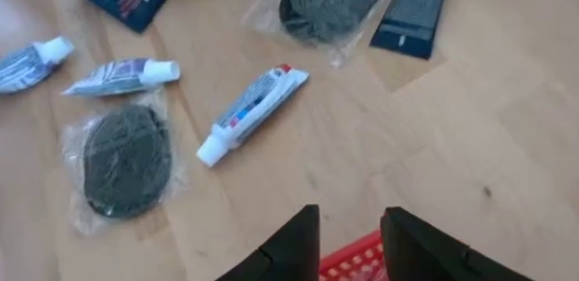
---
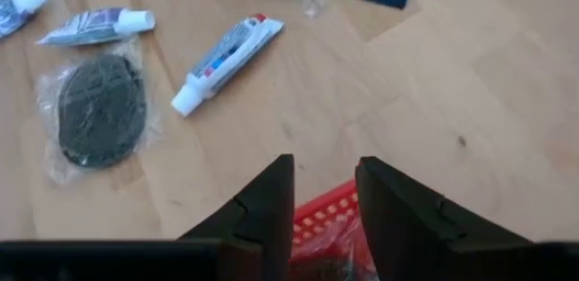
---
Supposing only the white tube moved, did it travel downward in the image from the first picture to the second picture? no
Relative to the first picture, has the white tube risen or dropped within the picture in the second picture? risen
